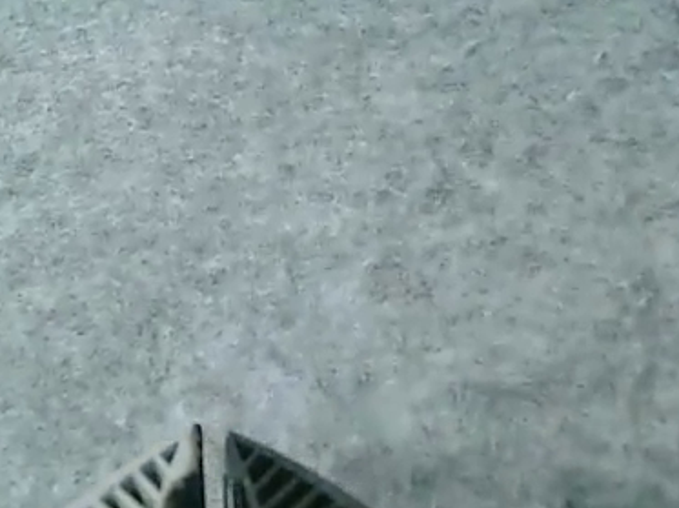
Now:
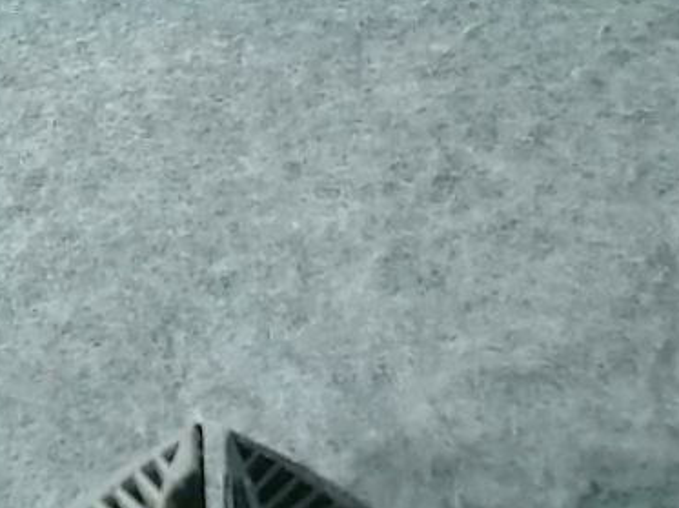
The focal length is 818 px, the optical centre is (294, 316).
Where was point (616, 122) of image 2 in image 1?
[608, 148]
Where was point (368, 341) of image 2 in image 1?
[354, 347]
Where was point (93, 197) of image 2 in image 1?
[85, 185]
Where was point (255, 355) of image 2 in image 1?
[241, 355]
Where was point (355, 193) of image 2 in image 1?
[348, 199]
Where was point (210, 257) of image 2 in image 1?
[200, 253]
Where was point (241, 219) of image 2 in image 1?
[233, 217]
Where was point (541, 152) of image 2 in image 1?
[534, 171]
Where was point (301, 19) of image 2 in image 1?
[303, 22]
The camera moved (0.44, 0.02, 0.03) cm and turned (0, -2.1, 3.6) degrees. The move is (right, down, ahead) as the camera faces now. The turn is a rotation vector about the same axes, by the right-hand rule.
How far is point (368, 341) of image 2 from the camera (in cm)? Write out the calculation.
Match in image 1: (354, 347)
Lens distortion: small
Without the rotation = (354, 347) rotated by (0, 2.1, -3.6) degrees = (386, 342)
Disparity in x = 386 - 368 = 18 px
Pixels from centre = 386 - 294 = 92 px
Depth = (focal length * move right - pixels from centre * move ahead) / disparity = (818 * 0.44 - 92 * 0.03) / 18 = (359.92 - 2.76) / 18 = 357.16 / 18 = 19.8 cm
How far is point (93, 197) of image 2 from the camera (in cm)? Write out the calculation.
Match in image 1: (85, 185)
Lens distortion: small
Without the rotation = (85, 185) rotated by (0, 2.1, -3.6) degrees = (109, 198)
Disparity in x = 109 - 93 = 16 px
Pixels from centre = 109 - 294 = -185 px
Depth = (focal length * move right - pixels from centre * move ahead) / disparity = (818 * 0.44 - (-185) * 0.03) / 16 = (359.92 - (-5.55)) / 16 = 365.47 / 16 = 22.8 cm
